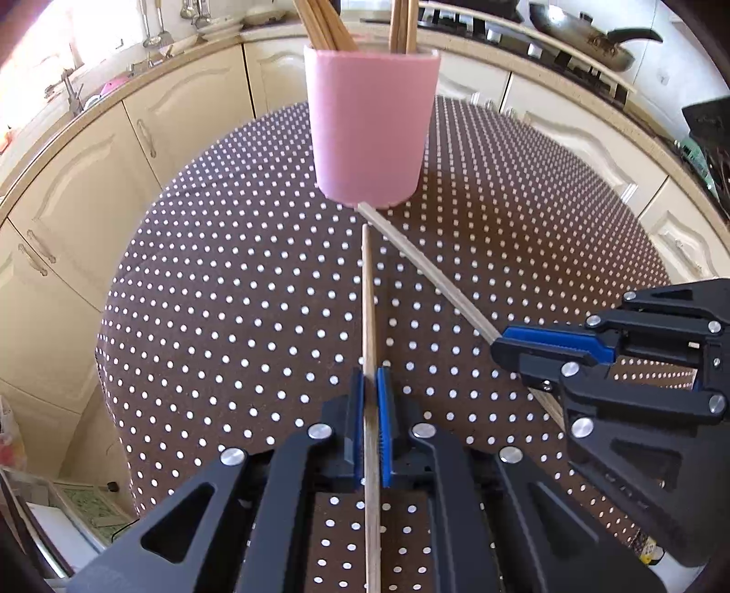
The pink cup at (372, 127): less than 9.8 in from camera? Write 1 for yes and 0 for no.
1

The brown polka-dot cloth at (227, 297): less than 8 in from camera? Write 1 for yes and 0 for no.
1

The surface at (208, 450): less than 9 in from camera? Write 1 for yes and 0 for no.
1

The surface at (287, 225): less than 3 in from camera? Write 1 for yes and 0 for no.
0

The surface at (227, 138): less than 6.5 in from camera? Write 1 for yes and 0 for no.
0

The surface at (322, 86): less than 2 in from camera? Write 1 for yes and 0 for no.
0

